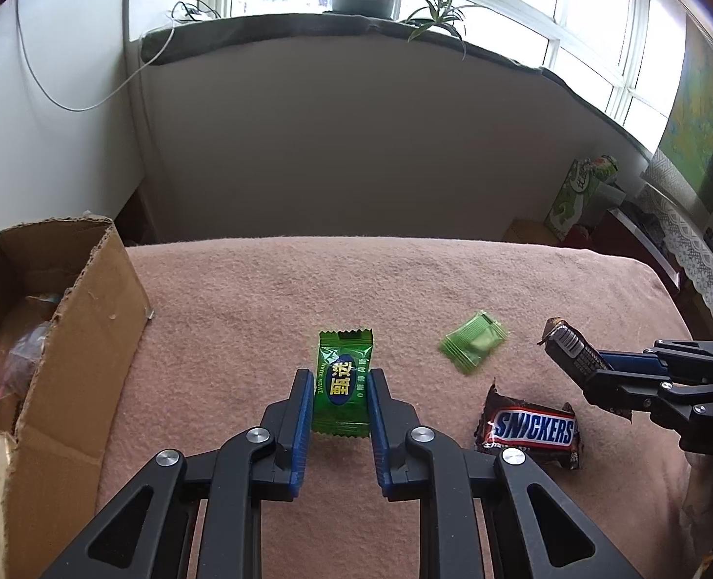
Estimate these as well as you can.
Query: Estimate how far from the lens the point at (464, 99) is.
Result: 20.0 inches
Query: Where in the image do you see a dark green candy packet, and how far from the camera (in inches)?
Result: (342, 391), 4.5 inches
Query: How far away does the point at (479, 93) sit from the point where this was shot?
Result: 19.7 inches
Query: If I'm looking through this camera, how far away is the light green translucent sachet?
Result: 6.3 inches
